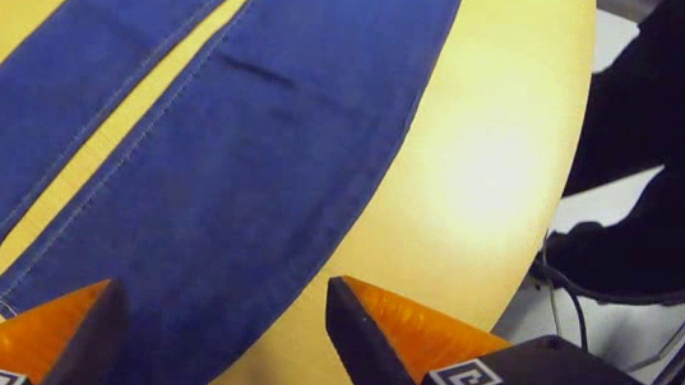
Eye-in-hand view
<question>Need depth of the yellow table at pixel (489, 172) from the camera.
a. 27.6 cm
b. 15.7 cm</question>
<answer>a</answer>
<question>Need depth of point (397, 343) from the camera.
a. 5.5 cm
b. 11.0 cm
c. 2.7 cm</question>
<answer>b</answer>
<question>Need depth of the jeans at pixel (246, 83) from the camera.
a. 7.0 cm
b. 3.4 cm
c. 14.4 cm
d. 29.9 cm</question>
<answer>d</answer>
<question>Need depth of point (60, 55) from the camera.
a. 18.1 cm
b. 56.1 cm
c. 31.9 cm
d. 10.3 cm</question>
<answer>c</answer>
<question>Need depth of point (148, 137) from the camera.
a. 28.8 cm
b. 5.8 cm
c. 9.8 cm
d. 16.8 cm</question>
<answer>a</answer>
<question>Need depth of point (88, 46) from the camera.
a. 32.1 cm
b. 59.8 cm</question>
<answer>a</answer>
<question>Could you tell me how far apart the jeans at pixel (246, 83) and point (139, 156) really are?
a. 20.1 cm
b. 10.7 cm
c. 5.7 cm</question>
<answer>b</answer>
